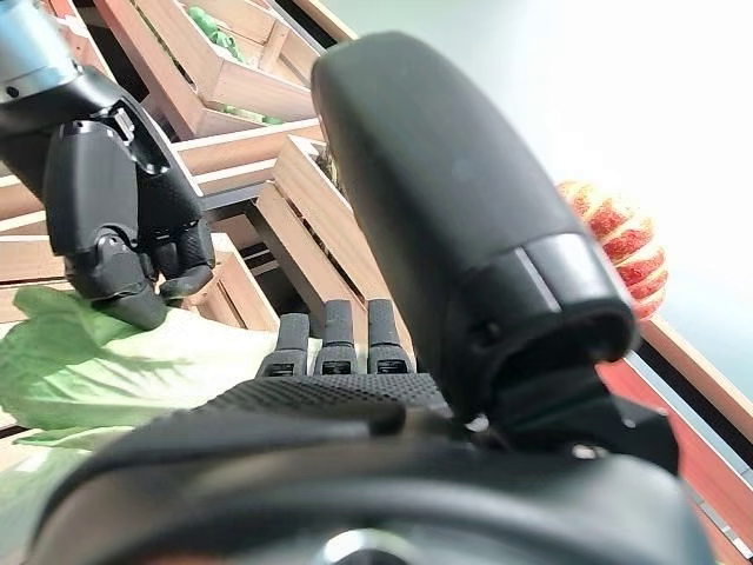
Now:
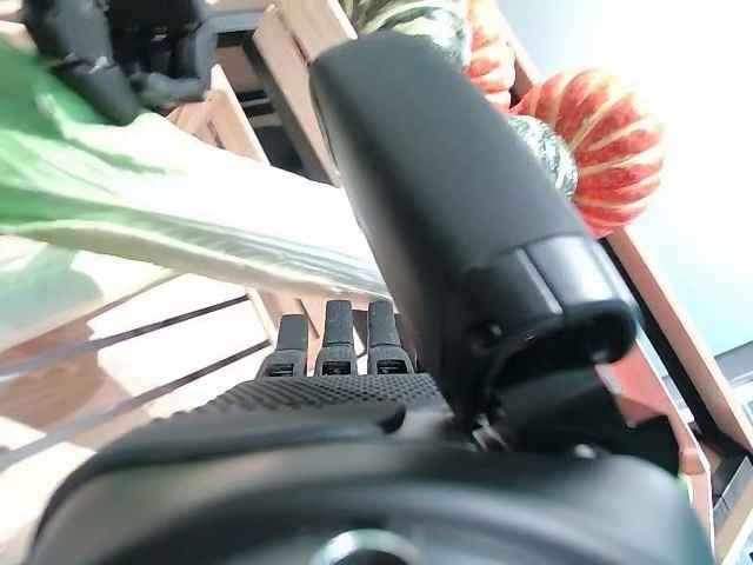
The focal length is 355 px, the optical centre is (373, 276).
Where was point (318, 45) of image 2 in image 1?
[309, 207]
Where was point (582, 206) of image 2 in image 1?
hidden
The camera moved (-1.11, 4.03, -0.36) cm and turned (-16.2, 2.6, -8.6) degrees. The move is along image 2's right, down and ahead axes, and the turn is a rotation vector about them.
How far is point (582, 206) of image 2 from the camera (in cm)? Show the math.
Same point in image 1: hidden, so can't triangulate
Depth by eye ≈ 44.3 cm
